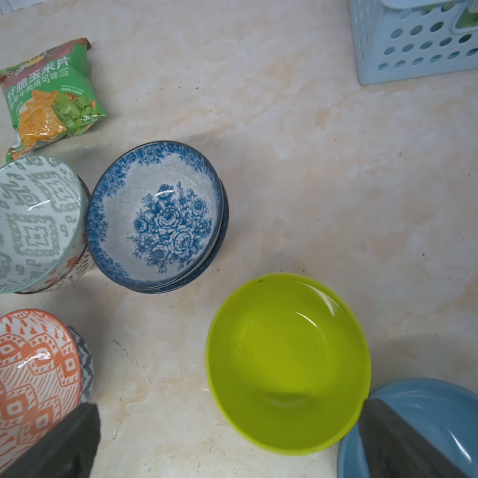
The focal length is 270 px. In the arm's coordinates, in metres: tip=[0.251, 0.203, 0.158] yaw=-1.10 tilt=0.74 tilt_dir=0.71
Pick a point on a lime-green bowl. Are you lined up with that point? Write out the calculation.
Lime-green bowl: pixel (287, 364)
Going straight down, the gripper lands at: (260, 358)
Gap right in the picture ≈ 0.022 m
Gap up in the picture ≈ -0.003 m
Picture right, in the arm's axes = (cos(yaw), sin(yaw)) = (cos(-1.10), sin(-1.10)) = (0.454, -0.891)
Picture up, in the arm's axes = (-sin(yaw), cos(yaw)) = (0.891, 0.454)
Move = gap right × picture right + gap up × picture up = 0.022 × (0.454, -0.891) + (-0.003) × (0.891, 0.454) = (0.007, -0.021) m
Target = tip + move = (0.251, 0.203) + (0.007, -0.021) = (0.258, 0.182) m
Length of the move = √(0.007² + (-0.021)²) = 0.022 m
Lined up (within 0.02 m)? 0.022 ≥ 0.02, so no
